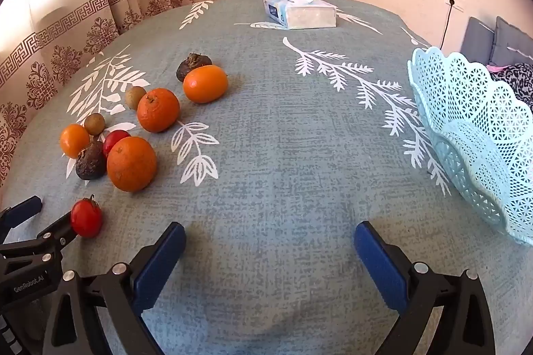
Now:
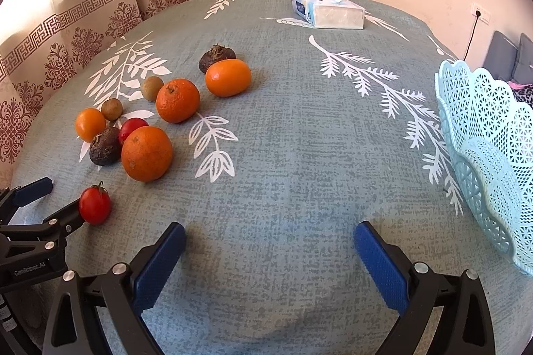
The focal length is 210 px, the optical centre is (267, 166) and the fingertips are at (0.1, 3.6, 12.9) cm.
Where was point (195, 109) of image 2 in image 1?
[176, 117]
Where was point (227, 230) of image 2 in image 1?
[216, 232]
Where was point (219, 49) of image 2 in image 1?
[195, 57]
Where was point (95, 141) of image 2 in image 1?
[80, 156]
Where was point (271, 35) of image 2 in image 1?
[246, 40]
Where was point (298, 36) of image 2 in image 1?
[272, 39]
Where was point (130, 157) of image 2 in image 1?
[116, 168]
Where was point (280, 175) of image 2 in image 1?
[263, 173]
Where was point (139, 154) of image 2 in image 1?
[125, 164]
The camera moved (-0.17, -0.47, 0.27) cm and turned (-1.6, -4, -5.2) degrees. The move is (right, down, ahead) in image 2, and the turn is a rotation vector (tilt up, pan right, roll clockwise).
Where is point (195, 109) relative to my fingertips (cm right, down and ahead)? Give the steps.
Match in image 1: (176, 117)
Lens distortion: small
Without the rotation = (176, 117) rotated by (1.6, 4, 5.2) degrees = (197, 105)
Disparity in y = 105 - 109 = -4 px, too small to triangulate
Depth ~ 16.4 cm
Right of the camera ~ -6.0 cm
Down from the camera ~ -4.8 cm
From the fingertips = (right, down, depth) - fingertips = (-6.0, -4.8, 16.4) - (0.1, 3.6, 12.9) = (-6.1, -8.4, 3.5) cm
Would the fingertips close on that exact spot? no
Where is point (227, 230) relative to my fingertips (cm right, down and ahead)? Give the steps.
Match in image 1: (216, 232)
Lens distortion: small
Without the rotation = (216, 232) rotated by (1.6, 4, 5.2) degrees = (226, 221)
Disparity in y = 221 - 230 = -9 px, too small to triangulate
Depth ~ 11.2 cm
Right of the camera ~ -2.2 cm
Down from the camera ~ 3.6 cm
From the fingertips = (right, down, depth) - fingertips = (-2.2, 3.6, 11.2) - (0.1, 3.6, 12.9) = (-2.3, 0.0, -1.7) cm
Would the fingertips close on that exact spot? maybe
